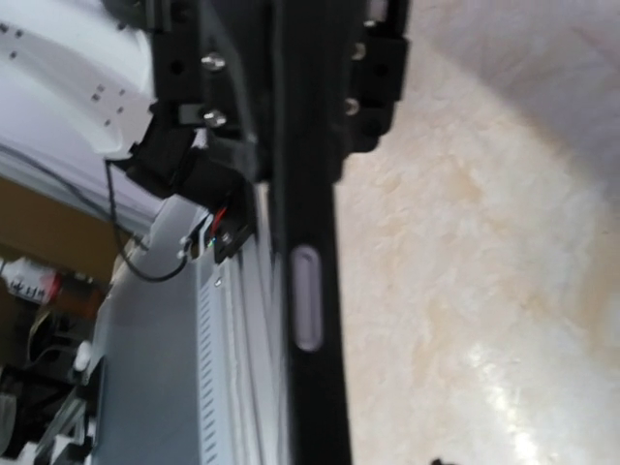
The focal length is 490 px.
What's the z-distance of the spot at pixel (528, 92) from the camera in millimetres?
273
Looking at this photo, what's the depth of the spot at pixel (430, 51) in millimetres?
373
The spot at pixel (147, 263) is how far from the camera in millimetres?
779
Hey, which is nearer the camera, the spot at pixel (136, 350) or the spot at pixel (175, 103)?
spot at pixel (175, 103)
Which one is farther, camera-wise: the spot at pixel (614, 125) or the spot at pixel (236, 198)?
spot at pixel (236, 198)
